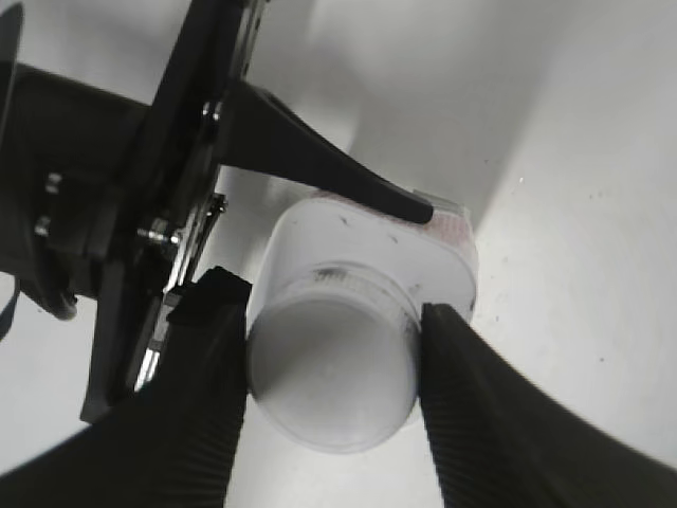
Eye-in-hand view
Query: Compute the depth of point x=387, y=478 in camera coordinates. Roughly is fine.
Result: 11 in
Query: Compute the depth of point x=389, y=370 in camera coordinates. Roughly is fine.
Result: 4 in
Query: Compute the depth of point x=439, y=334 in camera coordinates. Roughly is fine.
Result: 4 in
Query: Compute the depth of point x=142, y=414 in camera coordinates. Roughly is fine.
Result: 3 in
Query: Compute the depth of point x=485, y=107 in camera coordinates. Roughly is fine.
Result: 8 in
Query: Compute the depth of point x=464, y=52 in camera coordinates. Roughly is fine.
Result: 8 in
